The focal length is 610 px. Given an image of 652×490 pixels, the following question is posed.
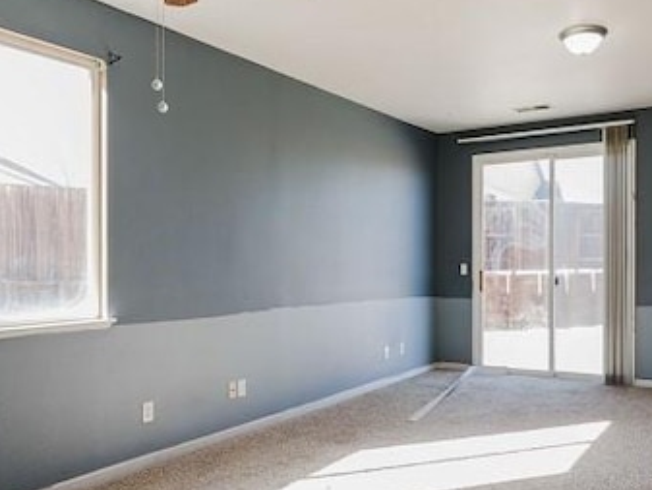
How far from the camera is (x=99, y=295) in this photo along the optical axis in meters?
3.62

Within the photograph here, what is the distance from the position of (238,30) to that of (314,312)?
2.18 m

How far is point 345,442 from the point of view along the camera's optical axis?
4.00 metres

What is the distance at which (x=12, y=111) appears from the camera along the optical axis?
3.38m

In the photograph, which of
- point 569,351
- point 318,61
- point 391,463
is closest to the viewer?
point 391,463

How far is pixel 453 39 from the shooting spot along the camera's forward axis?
153 inches

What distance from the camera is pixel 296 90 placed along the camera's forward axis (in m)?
4.93

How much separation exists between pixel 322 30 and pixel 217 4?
2.09 feet

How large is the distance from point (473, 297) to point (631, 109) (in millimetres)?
2470

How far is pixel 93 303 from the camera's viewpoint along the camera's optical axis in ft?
11.9

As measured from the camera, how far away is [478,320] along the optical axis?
253 inches

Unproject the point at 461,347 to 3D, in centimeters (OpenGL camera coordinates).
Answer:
(150, -113, -653)

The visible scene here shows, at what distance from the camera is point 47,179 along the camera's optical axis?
3.50m

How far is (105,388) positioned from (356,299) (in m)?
2.44

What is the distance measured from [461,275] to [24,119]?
442 cm

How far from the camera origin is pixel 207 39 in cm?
413

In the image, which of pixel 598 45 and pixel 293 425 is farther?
pixel 293 425

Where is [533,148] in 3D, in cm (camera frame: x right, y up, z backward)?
(214, 100, -609)

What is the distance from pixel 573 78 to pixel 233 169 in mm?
2655

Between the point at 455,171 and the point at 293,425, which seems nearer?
the point at 293,425

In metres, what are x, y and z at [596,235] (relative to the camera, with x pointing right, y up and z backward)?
(2.65, 0.10, -5.63)

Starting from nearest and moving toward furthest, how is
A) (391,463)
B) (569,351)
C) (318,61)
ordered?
(391,463) < (318,61) < (569,351)

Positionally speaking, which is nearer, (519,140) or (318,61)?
(318,61)
